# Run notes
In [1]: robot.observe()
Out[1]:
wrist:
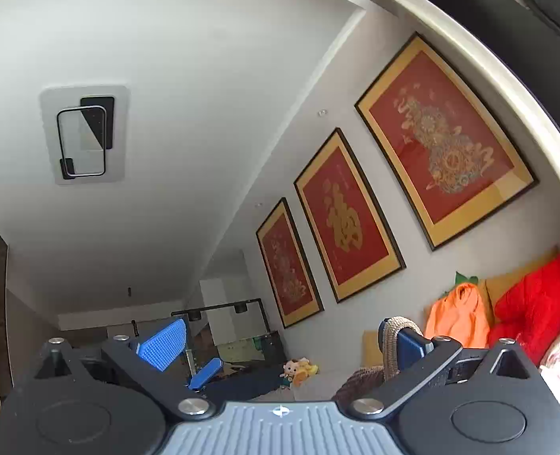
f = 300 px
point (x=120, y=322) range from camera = 5.15 meters
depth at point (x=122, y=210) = 2.65 meters
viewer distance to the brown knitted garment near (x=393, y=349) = 0.10 meters
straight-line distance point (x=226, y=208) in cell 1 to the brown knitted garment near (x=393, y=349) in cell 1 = 3.02 meters
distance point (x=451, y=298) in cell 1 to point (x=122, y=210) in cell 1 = 2.83 meters
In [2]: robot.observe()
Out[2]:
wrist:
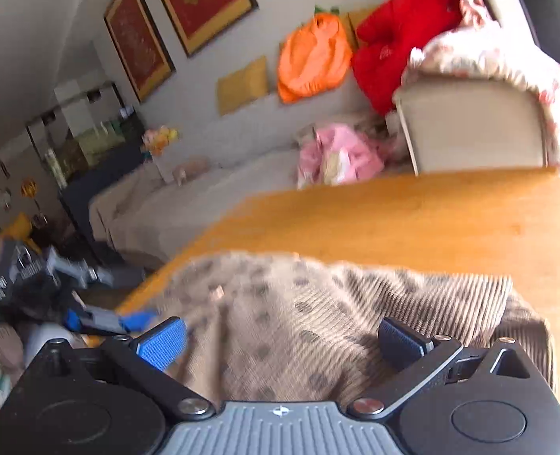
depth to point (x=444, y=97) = 0.36 meters
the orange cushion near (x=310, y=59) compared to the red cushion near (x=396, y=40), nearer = the red cushion
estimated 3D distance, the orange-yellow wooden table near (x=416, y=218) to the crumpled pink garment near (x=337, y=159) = 0.30 meters
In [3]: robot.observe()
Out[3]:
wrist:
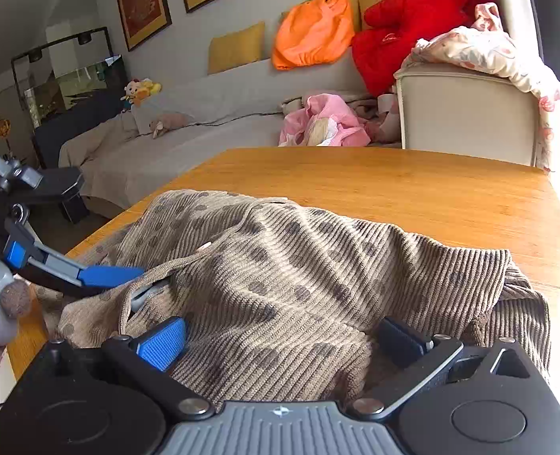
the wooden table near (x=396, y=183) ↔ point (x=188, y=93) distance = 1.63 meters
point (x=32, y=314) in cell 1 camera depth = 3.41 meters
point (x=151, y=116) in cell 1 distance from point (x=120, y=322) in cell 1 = 4.85 meters
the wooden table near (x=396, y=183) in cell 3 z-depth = 0.32 meters
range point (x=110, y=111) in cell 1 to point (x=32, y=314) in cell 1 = 4.01 meters
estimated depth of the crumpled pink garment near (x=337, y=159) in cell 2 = 0.58 meters
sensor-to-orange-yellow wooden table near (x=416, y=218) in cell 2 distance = 0.31 meters
